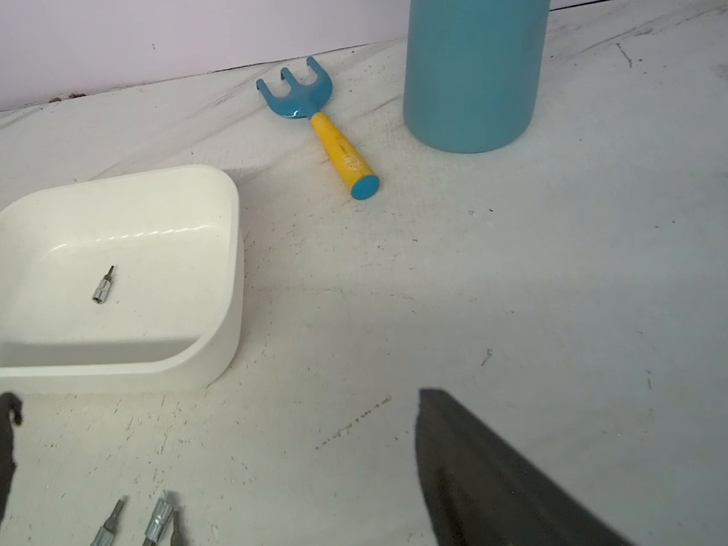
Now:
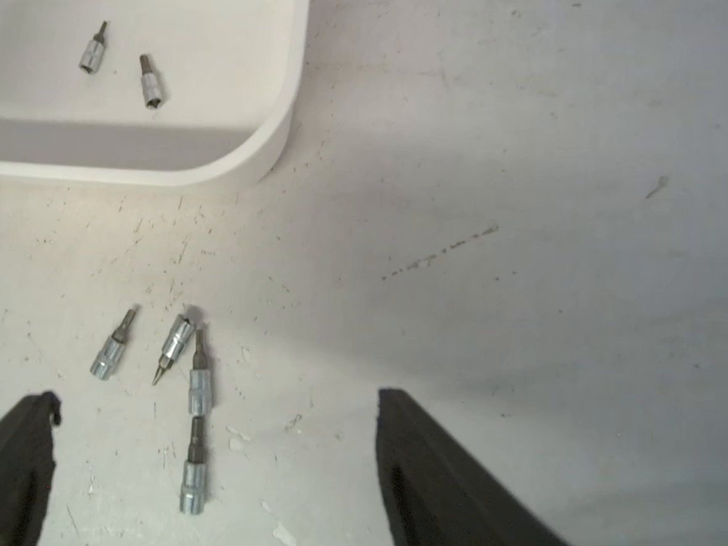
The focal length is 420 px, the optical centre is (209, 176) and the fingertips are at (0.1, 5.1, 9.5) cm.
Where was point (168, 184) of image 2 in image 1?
[148, 371]
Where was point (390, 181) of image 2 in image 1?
[314, 368]
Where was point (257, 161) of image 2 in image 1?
[209, 351]
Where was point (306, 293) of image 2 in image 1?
[260, 468]
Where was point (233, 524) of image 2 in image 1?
out of view
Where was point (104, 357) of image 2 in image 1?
out of view
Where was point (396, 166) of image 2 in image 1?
[317, 356]
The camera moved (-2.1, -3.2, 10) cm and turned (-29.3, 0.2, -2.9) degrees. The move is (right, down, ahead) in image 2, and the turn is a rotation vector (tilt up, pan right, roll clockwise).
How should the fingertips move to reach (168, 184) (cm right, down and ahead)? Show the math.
Match in image 1: (148, 371)
Lens distortion: small, but non-square pixels can throw off triangulation
Depth ≈ 16.3 cm
Right of the camera = (x - centre x) · depth / focal length = (168 - 209) · 16.3 / 420 = -1.6 cm
Down from the camera = (y - centre y) · depth / focal length = (184 - 176) · 16.3 / 420 = 0.3 cm
Offset = (right, down, depth) - fingertips = (-1.6, 0.3, 16.3) - (0.1, 5.1, 9.5) = (-1.7, -4.8, 6.8) cm
Between the fingers? no
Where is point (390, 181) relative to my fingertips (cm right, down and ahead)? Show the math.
Match in image 1: (314, 368)
Lens distortion: small
With the camera's turn undone = (314, 368) rotated by (29.3, -0.2, 2.9) degrees = (299, 146)
Parallax in x = 299 - 390 = -91 px
Pixels from centre = 299 - 209 = 90 px
Depth = (focal length · move right - pixels from centre · move ahead) / parallax = (420 · (-2.1) - 90 · 10) / (-91) = (-882 - 900) / (-91) = -1782 / (-91) = 19.6 cm
Right of the camera = (x - centre x) · depth / focal length = (390 - 209) · 19.6 / 420 = 8.4 cm
Down from the camera = (y - centre y) · depth / focal length = (181 - 176) · 19.6 / 420 = 0.2 cm
Offset = (right, down, depth) - fingertips = (8.4, 0.2, 19.6) - (0.1, 5.1, 9.5) = (8.3, -4.9, 10.1) cm
Between the fingers? no
